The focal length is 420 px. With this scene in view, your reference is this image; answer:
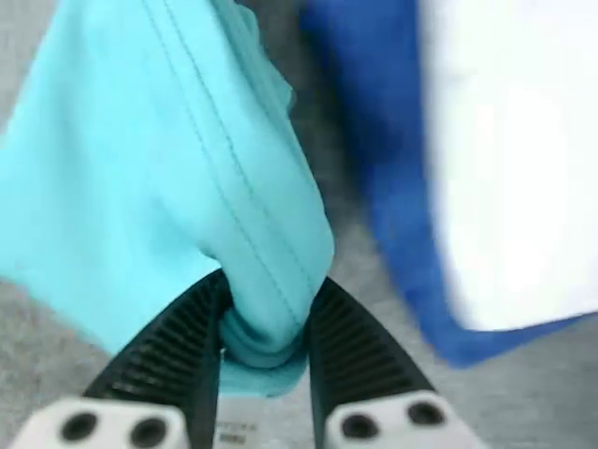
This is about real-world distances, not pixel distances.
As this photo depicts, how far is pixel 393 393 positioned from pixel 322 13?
12.9cm

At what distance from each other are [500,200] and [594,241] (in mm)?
29

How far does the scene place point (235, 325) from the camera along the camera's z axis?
11.6 cm

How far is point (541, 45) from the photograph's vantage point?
0.409ft

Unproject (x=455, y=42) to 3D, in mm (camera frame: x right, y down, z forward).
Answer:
(50, -54, 130)

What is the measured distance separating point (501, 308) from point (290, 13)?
129mm

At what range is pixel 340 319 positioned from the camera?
4.22 inches

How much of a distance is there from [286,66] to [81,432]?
14.0 cm

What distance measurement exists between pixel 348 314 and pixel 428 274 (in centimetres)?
7.0

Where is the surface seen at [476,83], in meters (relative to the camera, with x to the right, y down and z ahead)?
(0.056, -0.041, 0.129)

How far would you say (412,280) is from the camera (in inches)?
6.78

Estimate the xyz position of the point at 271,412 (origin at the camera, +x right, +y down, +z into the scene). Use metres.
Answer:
(-0.011, 0.098, 0.217)

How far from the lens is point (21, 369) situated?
231 millimetres

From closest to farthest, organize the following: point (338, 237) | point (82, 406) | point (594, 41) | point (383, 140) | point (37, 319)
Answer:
point (82, 406) → point (594, 41) → point (383, 140) → point (338, 237) → point (37, 319)

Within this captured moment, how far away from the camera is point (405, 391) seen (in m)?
0.084

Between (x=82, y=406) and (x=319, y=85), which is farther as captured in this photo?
(x=319, y=85)

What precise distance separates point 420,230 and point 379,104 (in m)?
0.050

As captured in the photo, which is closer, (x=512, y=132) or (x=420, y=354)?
(x=512, y=132)

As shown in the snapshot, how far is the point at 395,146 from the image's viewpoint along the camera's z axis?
15.8 centimetres

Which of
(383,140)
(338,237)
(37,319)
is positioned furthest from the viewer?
(37,319)

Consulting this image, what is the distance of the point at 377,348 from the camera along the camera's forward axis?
97 millimetres

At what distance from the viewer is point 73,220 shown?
7.12 inches

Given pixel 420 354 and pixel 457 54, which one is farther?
pixel 420 354
